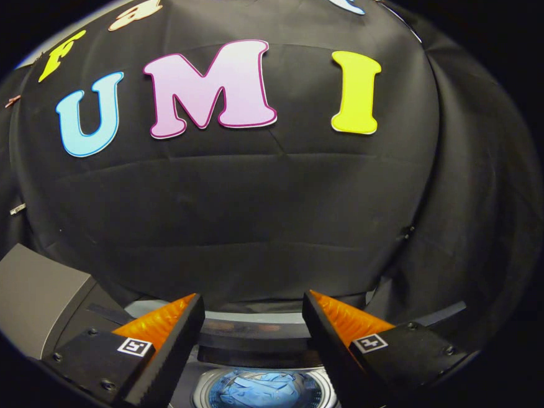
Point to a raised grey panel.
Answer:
(35, 297)

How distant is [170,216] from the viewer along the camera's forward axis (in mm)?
611

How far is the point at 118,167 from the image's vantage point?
504mm

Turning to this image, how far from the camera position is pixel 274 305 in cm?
99.0

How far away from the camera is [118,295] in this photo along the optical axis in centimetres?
82.6

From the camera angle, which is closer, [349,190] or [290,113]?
[290,113]

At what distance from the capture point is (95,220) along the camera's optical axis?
57.5 cm

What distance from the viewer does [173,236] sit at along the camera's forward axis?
65.0 cm

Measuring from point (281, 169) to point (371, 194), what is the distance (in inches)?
12.86

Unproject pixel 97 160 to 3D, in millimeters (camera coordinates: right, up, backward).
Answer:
(-569, 180, -474)

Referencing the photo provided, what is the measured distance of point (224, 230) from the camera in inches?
25.89

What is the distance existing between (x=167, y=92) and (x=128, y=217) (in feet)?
1.622

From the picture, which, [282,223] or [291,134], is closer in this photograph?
[291,134]

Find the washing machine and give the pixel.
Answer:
[249,343]

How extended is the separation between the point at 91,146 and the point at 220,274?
0.747 meters

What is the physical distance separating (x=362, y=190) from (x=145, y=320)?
681mm

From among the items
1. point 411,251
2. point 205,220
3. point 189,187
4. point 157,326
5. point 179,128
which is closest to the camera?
point 157,326

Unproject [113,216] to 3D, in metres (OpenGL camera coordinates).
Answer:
(-0.573, -0.043, -0.579)

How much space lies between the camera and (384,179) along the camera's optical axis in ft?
2.036
